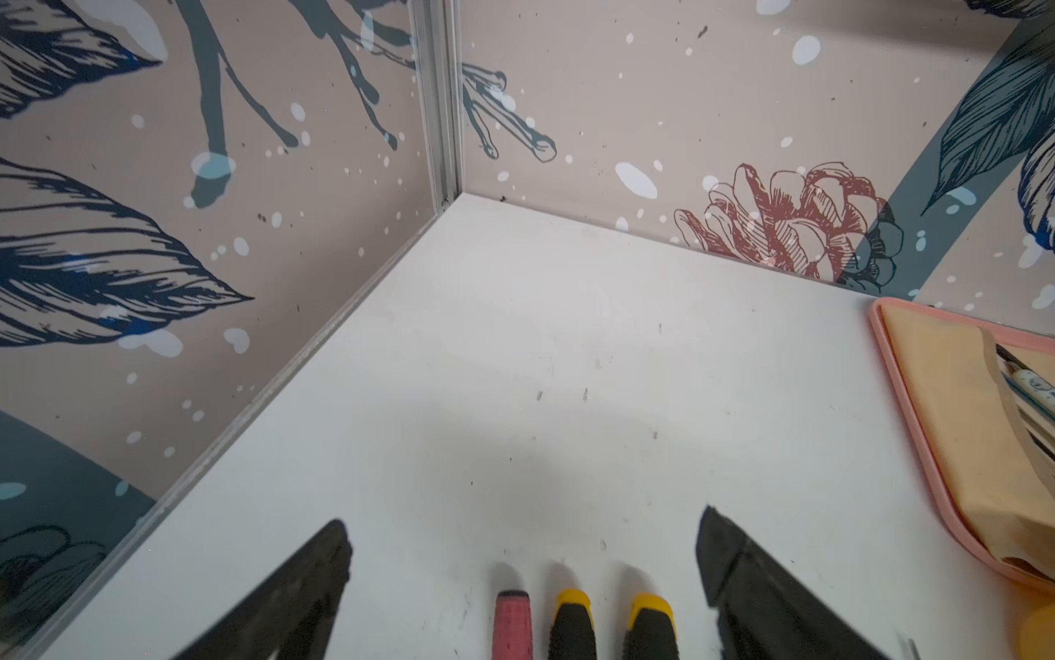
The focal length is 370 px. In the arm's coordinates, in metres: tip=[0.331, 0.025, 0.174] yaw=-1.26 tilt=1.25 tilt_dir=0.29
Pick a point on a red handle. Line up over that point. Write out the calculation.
Red handle: at (512, 623)
Going straight down, the gripper lands at: (504, 627)
Gap right in the image ≈ 0.005 m
Gap up in the image ≈ 0.002 m
Image right, in the arm's axes = (cos(yaw), sin(yaw)) = (cos(-1.26), sin(-1.26)) = (0.306, -0.952)
Image up, in the arm's axes = (-sin(yaw), cos(yaw)) = (0.952, 0.306)
Move = gap right * image right + gap up * image up = 0.005 * (0.306, -0.952) + 0.002 * (0.952, 0.306) = (0.003, -0.004) m
New position = tip + move = (0.331, 0.025) + (0.003, -0.004) = (0.334, 0.021) m
Length of the move = sqrt(0.003^2 + (-0.004)^2) = 0.005 m
Lined up already (within 0.02 m)? 0.005 < 0.02, so yes
